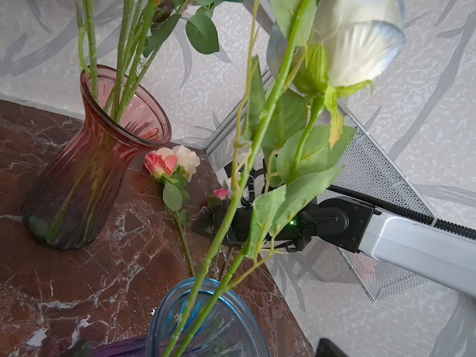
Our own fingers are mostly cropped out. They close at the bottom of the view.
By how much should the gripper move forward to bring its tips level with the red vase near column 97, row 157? 8 in.
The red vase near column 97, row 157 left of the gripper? Yes.
